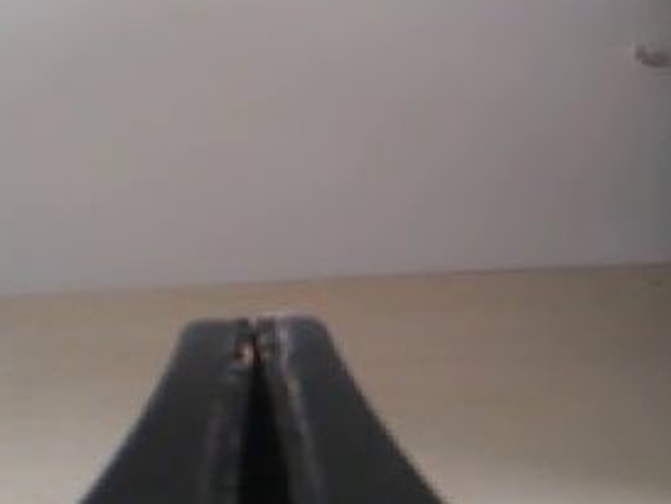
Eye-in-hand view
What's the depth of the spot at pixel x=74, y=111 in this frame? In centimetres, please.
Approximately 64.8 centimetres.
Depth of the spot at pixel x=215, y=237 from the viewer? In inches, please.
26.9 inches from the camera.
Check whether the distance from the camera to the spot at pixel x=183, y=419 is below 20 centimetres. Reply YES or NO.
YES
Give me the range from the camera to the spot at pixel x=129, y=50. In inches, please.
Looks like 25.0 inches.
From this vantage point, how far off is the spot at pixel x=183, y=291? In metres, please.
0.690 metres.
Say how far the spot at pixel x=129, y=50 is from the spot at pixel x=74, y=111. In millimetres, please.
roughly 47 millimetres
